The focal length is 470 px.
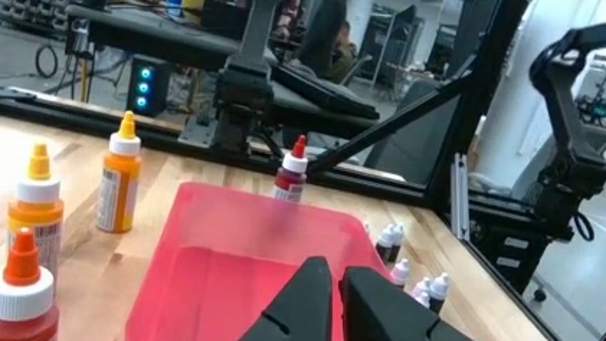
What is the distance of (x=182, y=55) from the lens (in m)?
1.086

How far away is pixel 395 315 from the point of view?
2.93 inches

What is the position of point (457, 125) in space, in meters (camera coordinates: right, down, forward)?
(0.283, -0.081, 0.866)

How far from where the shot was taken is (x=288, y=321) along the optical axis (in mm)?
72

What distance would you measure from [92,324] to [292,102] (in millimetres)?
770

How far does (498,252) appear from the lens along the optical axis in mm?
930

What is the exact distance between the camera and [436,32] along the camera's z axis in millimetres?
4214

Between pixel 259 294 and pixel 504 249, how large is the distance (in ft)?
2.191

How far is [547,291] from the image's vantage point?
2616mm

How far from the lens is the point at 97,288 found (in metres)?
0.397

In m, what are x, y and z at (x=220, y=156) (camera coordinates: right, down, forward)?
(-0.140, -0.024, 0.796)

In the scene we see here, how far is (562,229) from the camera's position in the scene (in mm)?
920

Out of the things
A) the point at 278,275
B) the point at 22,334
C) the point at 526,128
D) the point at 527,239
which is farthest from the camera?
the point at 526,128

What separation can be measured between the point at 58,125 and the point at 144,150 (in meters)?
0.144

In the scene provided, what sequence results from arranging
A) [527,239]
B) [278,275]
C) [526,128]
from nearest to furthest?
[278,275], [527,239], [526,128]

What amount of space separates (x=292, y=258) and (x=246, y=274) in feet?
0.213

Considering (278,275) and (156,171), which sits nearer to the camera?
(278,275)

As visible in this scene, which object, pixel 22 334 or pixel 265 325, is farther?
pixel 22 334

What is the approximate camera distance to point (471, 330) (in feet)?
1.602

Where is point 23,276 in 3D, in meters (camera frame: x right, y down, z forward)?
(-0.139, 0.053, 0.226)

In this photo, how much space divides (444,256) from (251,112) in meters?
0.363

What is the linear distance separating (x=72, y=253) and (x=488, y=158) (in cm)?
431.1

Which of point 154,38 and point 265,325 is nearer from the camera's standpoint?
point 265,325
